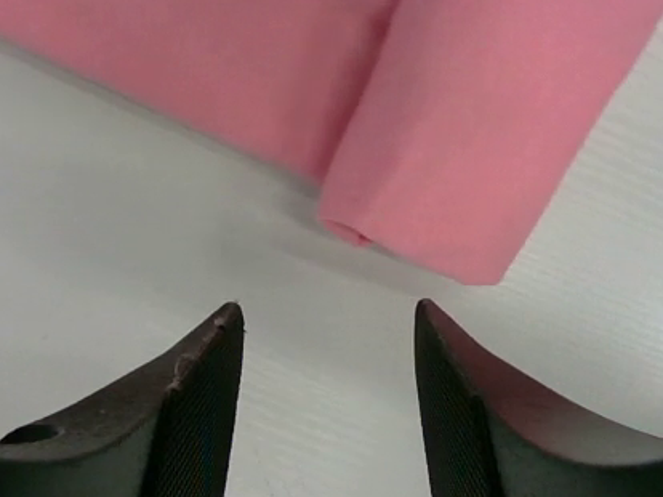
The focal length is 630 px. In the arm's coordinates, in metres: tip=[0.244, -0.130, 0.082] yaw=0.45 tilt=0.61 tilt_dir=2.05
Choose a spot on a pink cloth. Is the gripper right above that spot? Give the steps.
Pink cloth: at (410, 26)
Where the gripper would land: (329, 236)
Gap right in the image ~ 0.025 m
Gap up in the image ~ 0.068 m
Image right, in the arm's axes = (cos(yaw), sin(yaw)) = (cos(0.45), sin(0.45)) = (0.900, 0.435)
Image up, in the arm's axes = (-sin(yaw), cos(yaw)) = (-0.435, 0.900)
Move = gap right * image right + gap up * image up = 0.025 * (0.900, 0.435) + 0.068 * (-0.435, 0.900) = (-0.007, 0.072) m
Target = tip + move = (0.244, -0.130) + (-0.007, 0.072) = (0.237, -0.058) m
Length of the move = sqrt((-0.007)**2 + 0.072**2) = 0.072 m
Lined up (within 0.02 m)? 0.072 >= 0.02, so no
